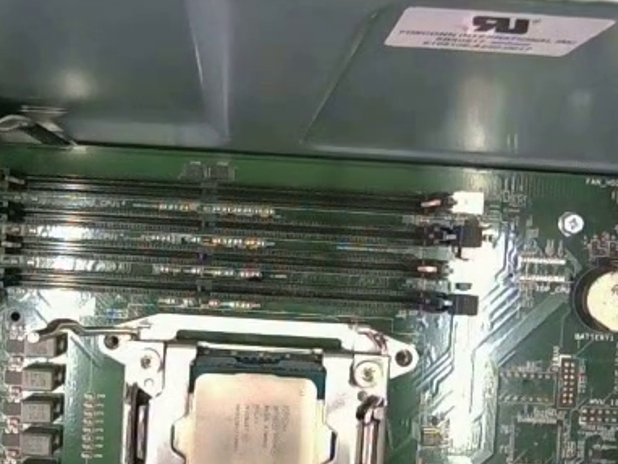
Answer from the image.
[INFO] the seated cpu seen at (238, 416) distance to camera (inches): 8
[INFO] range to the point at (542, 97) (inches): 6
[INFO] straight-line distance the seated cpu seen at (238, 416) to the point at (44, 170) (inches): 4
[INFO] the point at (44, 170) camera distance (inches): 8
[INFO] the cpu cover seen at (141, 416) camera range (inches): 8
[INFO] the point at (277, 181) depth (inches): 8
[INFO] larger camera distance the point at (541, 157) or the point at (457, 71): point at (541, 157)
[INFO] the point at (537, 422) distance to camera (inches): 9
